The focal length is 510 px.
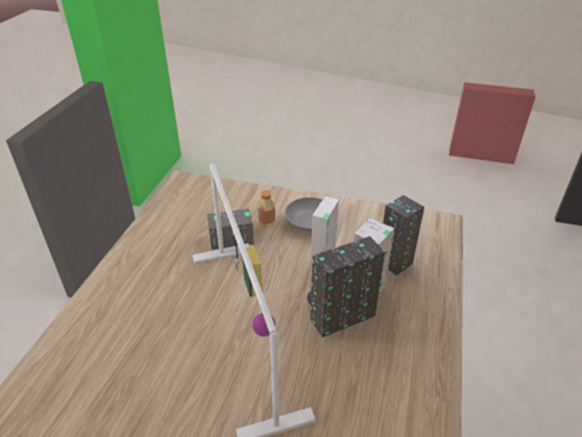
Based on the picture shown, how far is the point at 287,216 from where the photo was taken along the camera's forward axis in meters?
1.538

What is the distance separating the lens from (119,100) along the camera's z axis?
2716 millimetres

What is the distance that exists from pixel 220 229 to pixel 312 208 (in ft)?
1.126

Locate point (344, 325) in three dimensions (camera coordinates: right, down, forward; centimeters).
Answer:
(12.8, 25.6, 122.2)

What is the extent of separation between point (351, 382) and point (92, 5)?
213.8 cm

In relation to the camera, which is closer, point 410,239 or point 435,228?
point 410,239

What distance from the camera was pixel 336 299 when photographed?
114.7cm

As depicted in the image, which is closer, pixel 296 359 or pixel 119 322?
pixel 296 359

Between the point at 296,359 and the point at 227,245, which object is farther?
the point at 227,245

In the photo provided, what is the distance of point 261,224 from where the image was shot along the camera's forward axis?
5.021 ft

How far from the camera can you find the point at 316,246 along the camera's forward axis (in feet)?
4.396

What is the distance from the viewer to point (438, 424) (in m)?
1.039

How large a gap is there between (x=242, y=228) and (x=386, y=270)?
41.4 cm

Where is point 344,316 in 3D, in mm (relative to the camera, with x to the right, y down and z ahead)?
(125, 230, 1200)

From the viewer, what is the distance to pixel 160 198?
1650 millimetres

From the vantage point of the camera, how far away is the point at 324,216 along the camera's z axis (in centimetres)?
127.9

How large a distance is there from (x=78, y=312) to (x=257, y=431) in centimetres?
56.2

